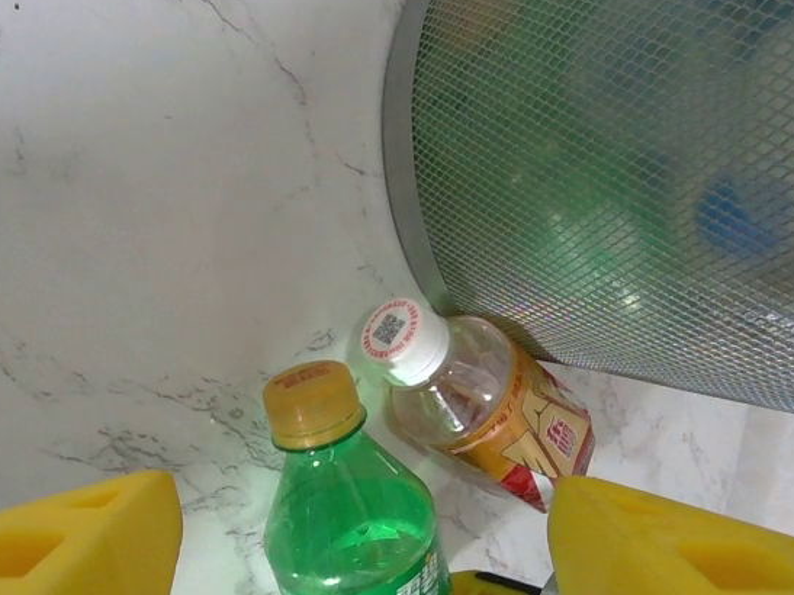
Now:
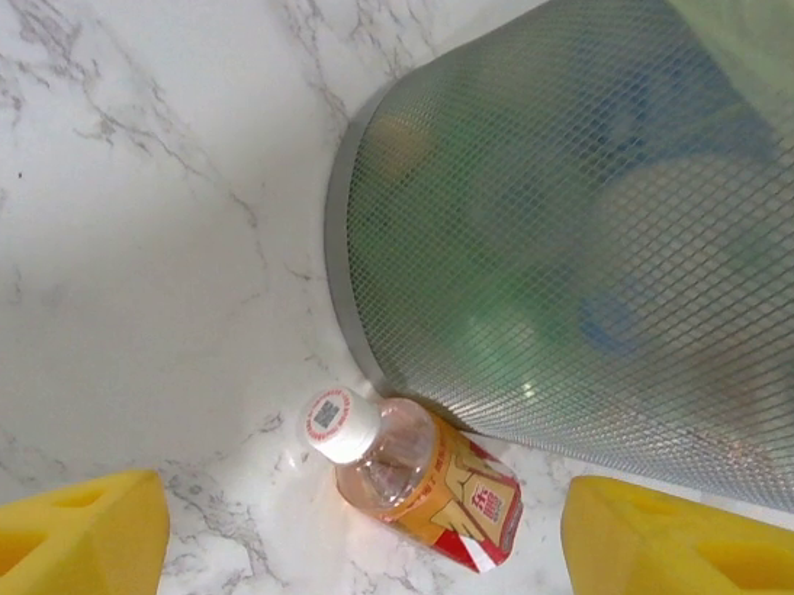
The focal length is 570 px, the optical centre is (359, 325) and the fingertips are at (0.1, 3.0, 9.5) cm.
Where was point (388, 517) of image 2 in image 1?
[454, 449]
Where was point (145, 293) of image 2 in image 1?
[176, 175]
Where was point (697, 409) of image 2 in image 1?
out of view
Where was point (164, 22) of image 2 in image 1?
out of view
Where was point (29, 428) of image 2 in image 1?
[41, 332]
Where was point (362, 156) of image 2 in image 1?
[431, 21]
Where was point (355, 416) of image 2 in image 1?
[424, 331]
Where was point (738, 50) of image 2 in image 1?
out of view
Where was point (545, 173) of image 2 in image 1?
[682, 23]
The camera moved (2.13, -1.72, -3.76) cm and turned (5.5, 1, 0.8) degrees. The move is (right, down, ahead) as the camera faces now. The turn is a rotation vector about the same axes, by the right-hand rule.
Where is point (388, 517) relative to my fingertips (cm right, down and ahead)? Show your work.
Match in image 1: (454, 449)
Lens distortion: small
With the camera's turn undone = (454, 449) rotated by (-5.5, -1, -0.8) degrees = (448, 506)
Parallax in x = 448 - 388 = 60 px
Pixels from centre = 448 - 359 = 89 px
Depth = (focal length * move right - pixels from centre * move ahead) / parallax = (570 * 2.13 - 89 * (-3.76)) / 60 = (1214.1 - (-334.64)) / 60 = 1548.74 / 60 = 25.8 cm
Right of the camera = (x - centre x) * depth / focal length = (388 - 359) * 25.8 / 570 = 1.3 cm
Down from the camera = (y - centre y) * depth / focal length = (517 - 325) * 25.8 / 570 = 8.7 cm
Offset = (right, down, depth) - fingertips = (1.3, 8.7, 25.8) - (0.1, 3.0, 9.5) = (1.2, 5.7, 16.3) cm
Is that point where the fingertips would close? no
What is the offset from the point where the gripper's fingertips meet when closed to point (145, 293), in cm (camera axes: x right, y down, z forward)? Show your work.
Match in image 1: (176, 175)
Lens distortion: small
With the camera's turn undone = (176, 175) rotated by (-5.5, -1, -0.8) degrees = (167, 234)
Parallax in y = 234 - 293 = -59 px
Pixels from centre = 234 - 325 = -91 px
Depth = (focal length * move down - pixels from centre * move ahead) / parallax = (570 * (-1.72) - (-91) * (-3.76)) / (-59) = (-980.4 - 342.16) / (-59) = -1322.56 / (-59) = 22.4 cm
Right of the camera = (x - centre x) * depth / focal length = (145 - 359) * 22.4 / 570 = -8.4 cm
Down from the camera = (y - centre y) * depth / focal length = (293 - 325) * 22.4 / 570 = -1.3 cm
Offset = (right, down, depth) - fingertips = (-8.4, -1.3, 22.4) - (0.1, 3.0, 9.5) = (-8.5, -4.3, 12.9) cm
Is that point where the fingertips would close? no
